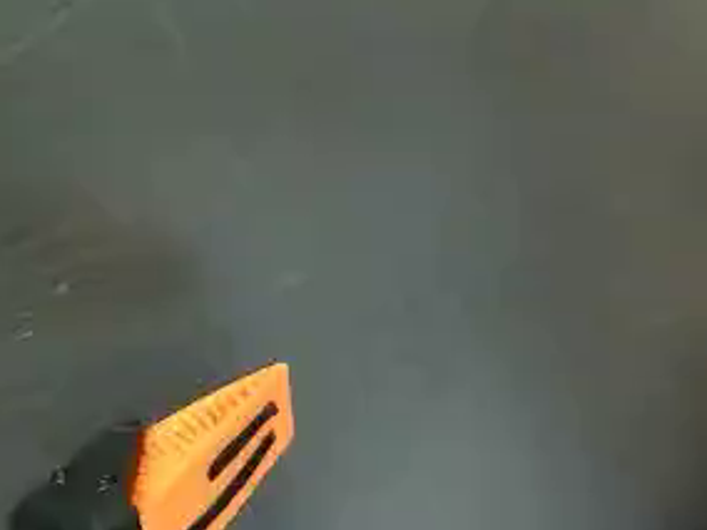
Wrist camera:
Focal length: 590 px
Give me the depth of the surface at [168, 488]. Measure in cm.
Roughly 14.2 cm from the viewpoint.
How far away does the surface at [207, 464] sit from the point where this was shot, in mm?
Close to 159 mm.
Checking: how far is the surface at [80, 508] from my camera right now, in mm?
138 mm, roughly.
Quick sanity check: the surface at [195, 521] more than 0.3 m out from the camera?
no
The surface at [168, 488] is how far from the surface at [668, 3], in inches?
My estimate is 9.8 in.
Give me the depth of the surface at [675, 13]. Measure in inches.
9.1 in from the camera.
